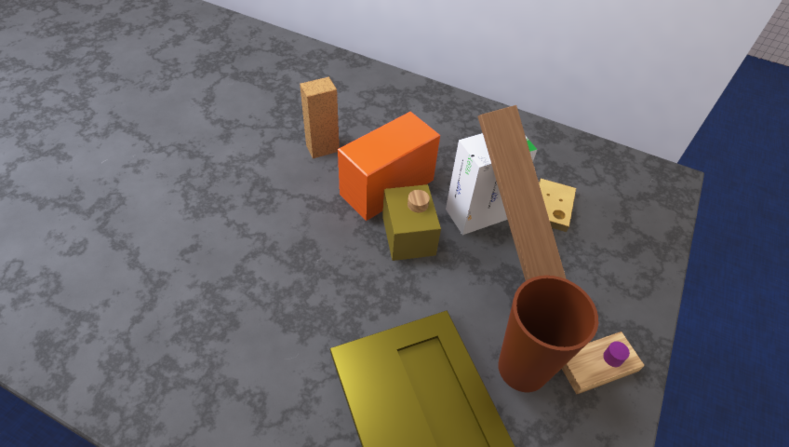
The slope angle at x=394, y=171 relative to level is 90 degrees.
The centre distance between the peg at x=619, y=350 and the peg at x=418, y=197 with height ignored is 24.6cm.
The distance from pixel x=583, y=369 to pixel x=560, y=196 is 22.3cm.
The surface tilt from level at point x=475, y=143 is 0 degrees.
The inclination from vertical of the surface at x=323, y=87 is 89 degrees.
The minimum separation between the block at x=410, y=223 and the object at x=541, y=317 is 12.4cm.
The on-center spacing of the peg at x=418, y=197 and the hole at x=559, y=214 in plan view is 17.3cm.
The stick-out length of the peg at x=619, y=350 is 1.6cm.
